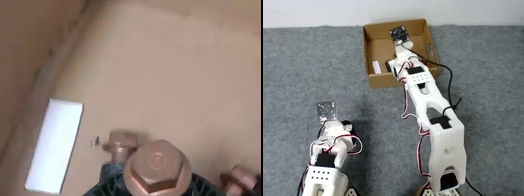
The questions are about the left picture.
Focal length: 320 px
Operator: What's the white label seen at x=54, y=145's width? Report lengths in centimeters.
Robot: 2.0 centimeters
Operator: Find the real distance, not the image one, between the cardboard box seen at x=179, y=67 and the white label seen at x=54, y=145. Report lengths in centimeters.
Robot: 8.9 centimeters
Operator: What's the distance to the cardboard box seen at x=179, y=67 from the camera position? Report lengths in centimeters.
Robot: 21.0 centimeters
